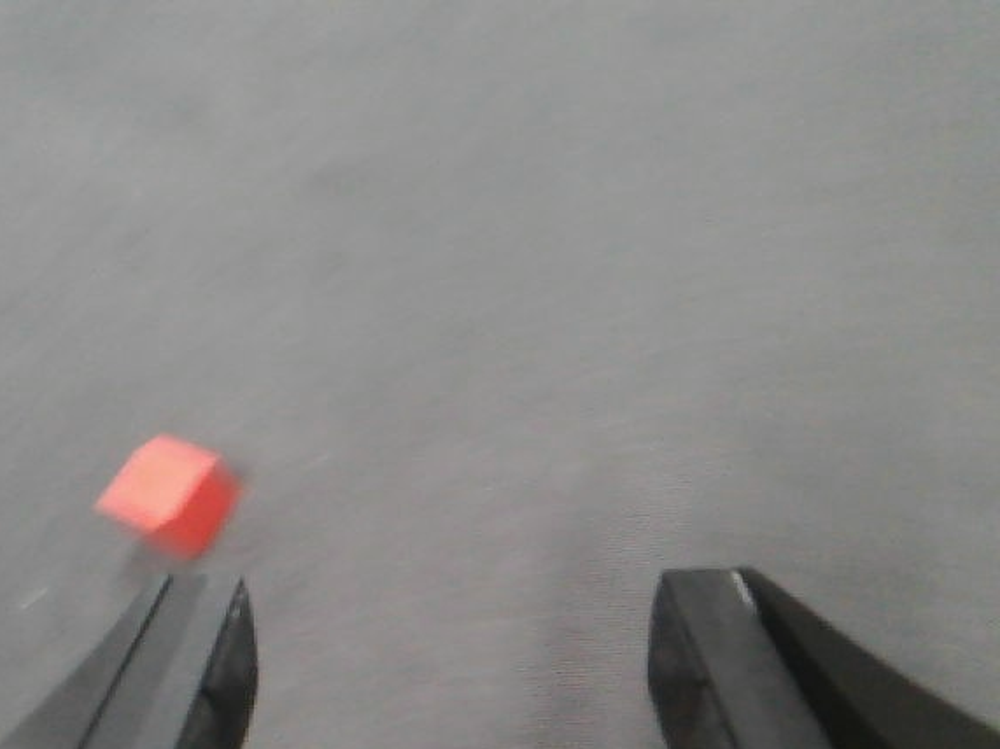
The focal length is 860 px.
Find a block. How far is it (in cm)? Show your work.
Position in the image: (172, 490)
Endpoints: (126, 462), (223, 524)
Apparent size = sqrt((223 - 126)^2 + (524 - 462)^2) = 115 px
Actual size: about 5.1 cm
Distance = focal length * actual size / apparent size = 860 * 5.1 / 115 = 38.1 cm
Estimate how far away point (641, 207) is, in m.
0.468
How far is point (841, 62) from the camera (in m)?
0.507
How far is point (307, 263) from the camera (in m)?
0.486
